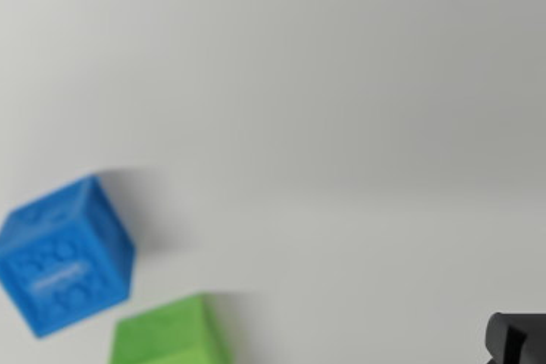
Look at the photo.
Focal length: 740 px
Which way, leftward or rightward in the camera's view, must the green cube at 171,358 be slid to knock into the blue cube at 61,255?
leftward
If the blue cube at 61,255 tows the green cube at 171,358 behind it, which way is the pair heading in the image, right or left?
left
